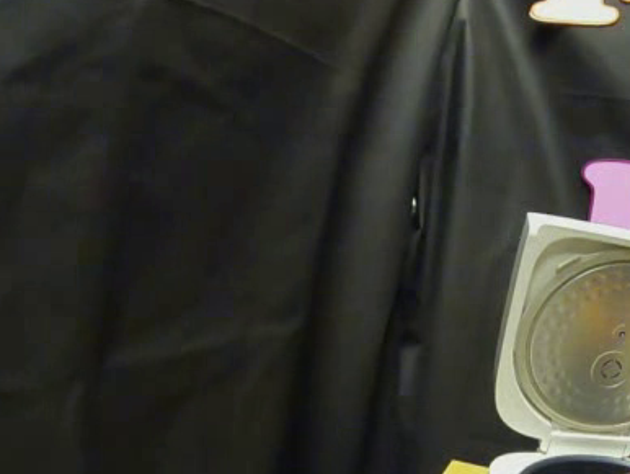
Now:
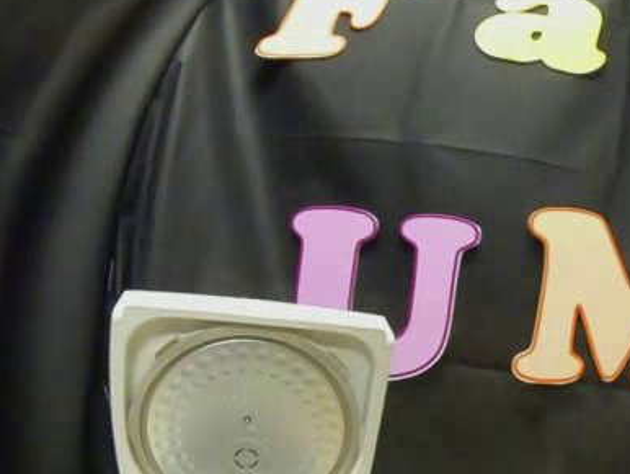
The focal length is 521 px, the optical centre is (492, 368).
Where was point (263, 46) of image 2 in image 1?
[537, 10]
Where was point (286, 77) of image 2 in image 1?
[564, 40]
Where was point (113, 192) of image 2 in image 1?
[417, 133]
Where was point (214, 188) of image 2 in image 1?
[513, 137]
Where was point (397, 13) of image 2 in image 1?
out of view
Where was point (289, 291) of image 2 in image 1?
hidden
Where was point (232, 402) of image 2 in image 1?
[613, 320]
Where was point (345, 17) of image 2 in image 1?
out of view
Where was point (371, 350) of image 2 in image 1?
out of view
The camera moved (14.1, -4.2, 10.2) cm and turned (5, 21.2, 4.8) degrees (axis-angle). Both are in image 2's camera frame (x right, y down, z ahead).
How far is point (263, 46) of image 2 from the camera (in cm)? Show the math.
Same point in image 1: (537, 10)
Lens distortion: too large to triangulate
Depth: about 69.4 cm
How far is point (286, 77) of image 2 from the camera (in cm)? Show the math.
Same point in image 1: (564, 40)
Lens distortion: too large to triangulate
Depth: about 70.1 cm
